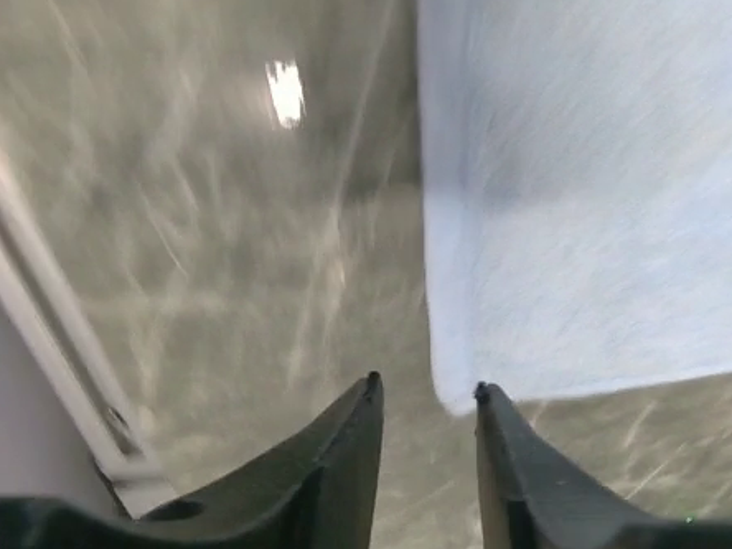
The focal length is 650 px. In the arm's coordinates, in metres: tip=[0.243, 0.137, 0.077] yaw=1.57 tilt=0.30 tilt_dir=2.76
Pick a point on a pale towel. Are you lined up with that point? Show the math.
Pale towel: pixel (703, 150)
Spot straight below the gripper: (413, 252)
Offset right in the image ≈ 0.089 m
Offset up in the image ≈ 0.031 m
Image right, in the arm's axes = (cos(yaw), sin(yaw)) = (cos(1.57), sin(1.57)) = (0.001, 1.000)
Image up, in the arm's axes = (-sin(yaw), cos(yaw)) = (-1.000, 0.001)
Move = offset right × image right + offset up × image up = 0.089 × (0.001, 1.000) + 0.031 × (-1.000, 0.001) = (-0.031, 0.089) m
Target = tip + move = (0.243, 0.137) + (-0.031, 0.089) = (0.212, 0.226) m
Length of the move = √((-0.031)² + 0.089²) = 0.094 m
Lined up (within 0.02 m)? 0.094 ≥ 0.02, so no
